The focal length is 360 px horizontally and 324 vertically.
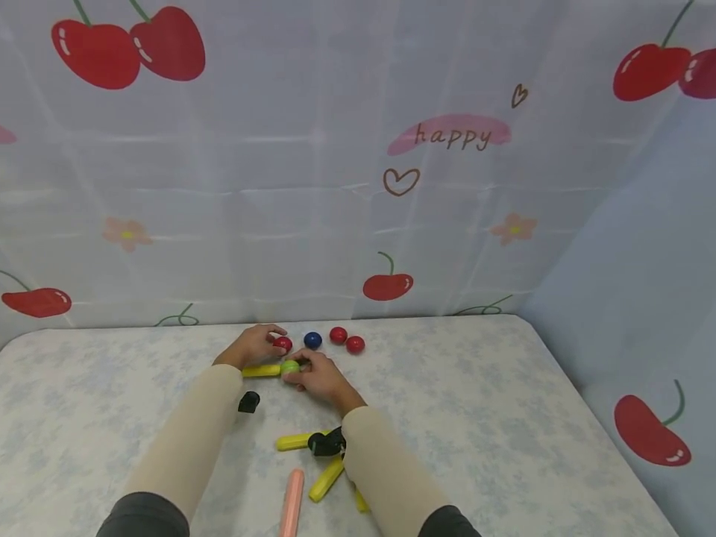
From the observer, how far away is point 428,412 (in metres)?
0.583

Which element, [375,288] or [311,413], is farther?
[375,288]

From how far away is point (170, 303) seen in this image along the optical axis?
2.057 ft

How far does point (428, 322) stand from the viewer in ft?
2.417

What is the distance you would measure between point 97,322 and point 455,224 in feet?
2.222

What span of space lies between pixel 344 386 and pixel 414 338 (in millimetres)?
222

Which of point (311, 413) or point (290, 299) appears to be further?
point (290, 299)

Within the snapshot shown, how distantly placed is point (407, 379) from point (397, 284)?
0.187m

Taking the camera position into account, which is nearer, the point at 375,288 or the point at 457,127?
the point at 457,127

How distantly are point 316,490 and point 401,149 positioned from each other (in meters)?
0.511

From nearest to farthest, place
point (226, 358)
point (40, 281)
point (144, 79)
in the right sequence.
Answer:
point (144, 79)
point (226, 358)
point (40, 281)

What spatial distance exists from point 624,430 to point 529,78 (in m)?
0.557

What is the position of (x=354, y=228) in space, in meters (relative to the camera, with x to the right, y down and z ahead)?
(-0.006, -0.071, 0.566)

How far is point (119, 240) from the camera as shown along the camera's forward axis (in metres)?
0.508

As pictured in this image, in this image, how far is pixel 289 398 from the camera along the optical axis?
0.571 meters

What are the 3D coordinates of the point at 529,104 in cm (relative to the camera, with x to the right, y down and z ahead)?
(21.3, -22.8, 46.3)

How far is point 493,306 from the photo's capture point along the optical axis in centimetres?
75.2

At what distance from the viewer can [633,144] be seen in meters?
0.502

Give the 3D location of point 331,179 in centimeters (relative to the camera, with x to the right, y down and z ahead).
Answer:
(-3.7, -13.7, 49.3)

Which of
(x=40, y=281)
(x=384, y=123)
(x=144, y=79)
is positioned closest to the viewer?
(x=144, y=79)

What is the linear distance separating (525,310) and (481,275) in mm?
151

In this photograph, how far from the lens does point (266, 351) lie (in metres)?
0.546

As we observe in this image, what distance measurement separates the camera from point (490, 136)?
48.2 cm
